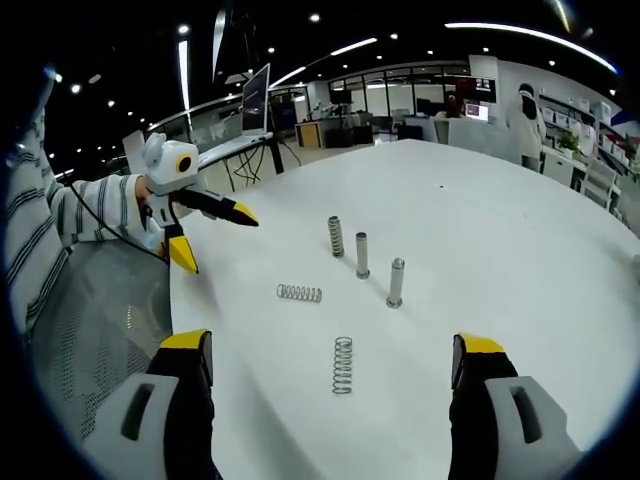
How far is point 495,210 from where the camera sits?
1.100 feet

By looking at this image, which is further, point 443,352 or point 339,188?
point 339,188

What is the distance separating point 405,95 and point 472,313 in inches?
231.40

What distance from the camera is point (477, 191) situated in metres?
0.412

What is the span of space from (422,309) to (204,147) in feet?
19.791

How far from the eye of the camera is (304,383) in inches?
6.15

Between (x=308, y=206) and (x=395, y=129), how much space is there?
5019mm

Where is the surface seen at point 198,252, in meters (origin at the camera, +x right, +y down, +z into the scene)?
(-0.252, 0.015, 0.358)

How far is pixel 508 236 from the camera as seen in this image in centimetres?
26.6

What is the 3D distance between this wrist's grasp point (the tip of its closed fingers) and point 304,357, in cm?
7.3

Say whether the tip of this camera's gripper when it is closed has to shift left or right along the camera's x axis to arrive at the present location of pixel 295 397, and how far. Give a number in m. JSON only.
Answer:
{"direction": "left", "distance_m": 0.032}

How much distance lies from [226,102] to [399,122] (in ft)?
15.100

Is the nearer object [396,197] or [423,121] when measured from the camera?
[396,197]

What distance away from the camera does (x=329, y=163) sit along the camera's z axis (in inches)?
28.33

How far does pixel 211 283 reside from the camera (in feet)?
0.923

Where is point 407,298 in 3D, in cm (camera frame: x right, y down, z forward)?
(8.7, 5.9, 21.7)

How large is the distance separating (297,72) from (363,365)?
6360mm

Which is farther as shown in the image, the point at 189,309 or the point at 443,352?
the point at 189,309

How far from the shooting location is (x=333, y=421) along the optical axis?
0.125m

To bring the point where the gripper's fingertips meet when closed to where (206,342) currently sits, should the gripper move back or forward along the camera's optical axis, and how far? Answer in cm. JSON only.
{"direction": "back", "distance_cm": 3.9}

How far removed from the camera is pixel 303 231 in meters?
0.361

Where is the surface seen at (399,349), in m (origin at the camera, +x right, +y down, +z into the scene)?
(0.066, 0.097, 0.171)

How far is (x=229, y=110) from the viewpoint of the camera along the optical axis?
4483mm

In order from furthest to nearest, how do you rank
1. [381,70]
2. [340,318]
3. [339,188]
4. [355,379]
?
[381,70]
[339,188]
[340,318]
[355,379]

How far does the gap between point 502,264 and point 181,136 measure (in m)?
6.656

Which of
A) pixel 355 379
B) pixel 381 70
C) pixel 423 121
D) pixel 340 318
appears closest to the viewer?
pixel 355 379

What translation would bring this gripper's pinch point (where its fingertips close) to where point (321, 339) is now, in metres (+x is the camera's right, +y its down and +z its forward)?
(-0.010, 0.031, 0.068)
